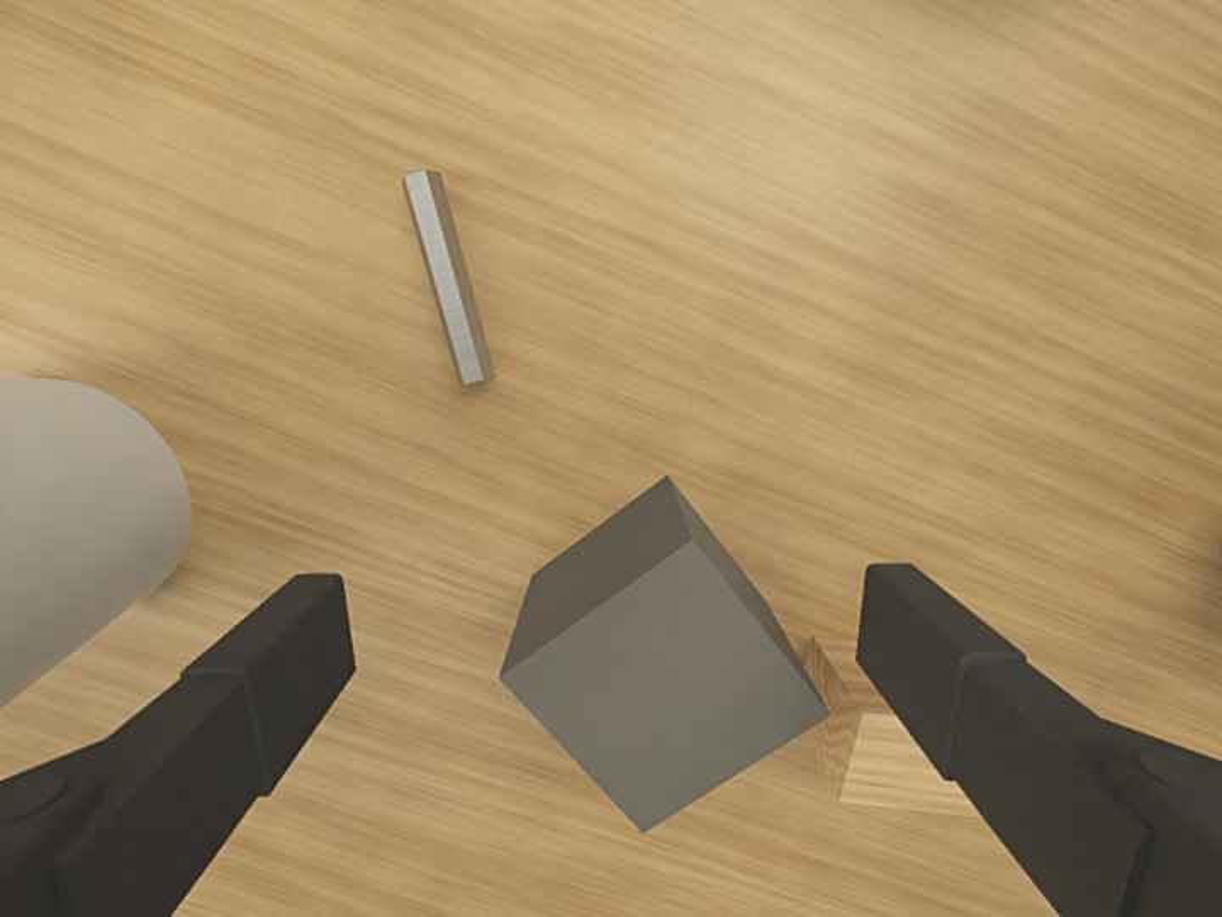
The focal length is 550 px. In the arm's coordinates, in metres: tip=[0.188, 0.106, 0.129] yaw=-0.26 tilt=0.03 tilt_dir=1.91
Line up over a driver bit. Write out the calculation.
Driver bit: at (448, 275)
Going straight down, the gripper lands at: (608, 533)
Offset right in the picture ~ -0.033 m
Offset up in the picture ~ 0.062 m
Picture right, in the arm's axes = (cos(yaw), sin(yaw)) = (cos(-0.26), sin(-0.26)) = (0.966, -0.257)
Picture up, in the arm's axes = (-sin(yaw), cos(yaw)) = (0.257, 0.966)
Move = offset right * picture right + offset up * picture up = -0.033 * (0.966, -0.257) + 0.062 * (0.257, 0.966) = (-0.016, 0.068) m
Goal = tip + move = (0.188, 0.106) + (-0.016, 0.068) = (0.172, 0.174) m
Length of the move = sqrt((-0.016)**2 + 0.068**2) = 0.070 m
Lined up to begin with (within 0.02 m)? 0.070 >= 0.02, so no
